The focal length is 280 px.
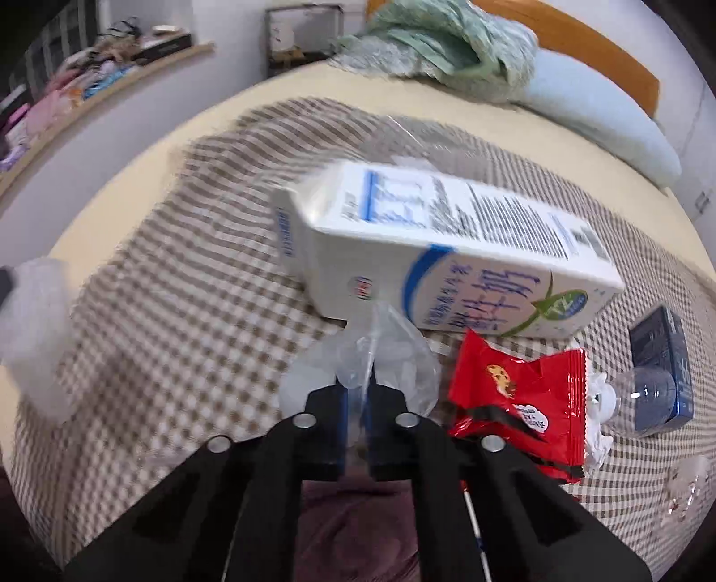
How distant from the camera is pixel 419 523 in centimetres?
4.5

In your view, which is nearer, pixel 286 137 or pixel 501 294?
pixel 501 294

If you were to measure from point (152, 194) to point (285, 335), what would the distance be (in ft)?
0.920

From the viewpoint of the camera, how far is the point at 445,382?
15.2 centimetres

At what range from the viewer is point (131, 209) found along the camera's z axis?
0.249 meters

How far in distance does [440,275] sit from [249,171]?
234 millimetres

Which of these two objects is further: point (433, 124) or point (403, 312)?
point (433, 124)

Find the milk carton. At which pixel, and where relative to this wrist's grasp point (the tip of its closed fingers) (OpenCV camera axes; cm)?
(448, 251), offset (3.9, -5.6, -1.6)

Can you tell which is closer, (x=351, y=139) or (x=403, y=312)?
(x=403, y=312)

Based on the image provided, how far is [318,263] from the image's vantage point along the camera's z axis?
0.130m

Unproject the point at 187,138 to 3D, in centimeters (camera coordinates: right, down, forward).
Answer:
(-29.3, -27.8, 35.6)

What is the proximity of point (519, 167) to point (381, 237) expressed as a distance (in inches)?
14.24

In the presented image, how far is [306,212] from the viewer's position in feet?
0.388

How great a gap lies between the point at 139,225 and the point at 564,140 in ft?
2.978

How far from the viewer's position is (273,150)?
265mm

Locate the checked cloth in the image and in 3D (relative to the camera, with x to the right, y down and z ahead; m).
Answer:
(179, 291), at (-0.136, -0.004, 0.182)

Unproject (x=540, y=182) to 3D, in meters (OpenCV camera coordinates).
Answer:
(0.273, -0.168, 0.313)

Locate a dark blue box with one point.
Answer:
(662, 340)

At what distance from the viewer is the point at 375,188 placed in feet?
0.427

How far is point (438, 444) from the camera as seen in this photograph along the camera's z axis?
66 millimetres
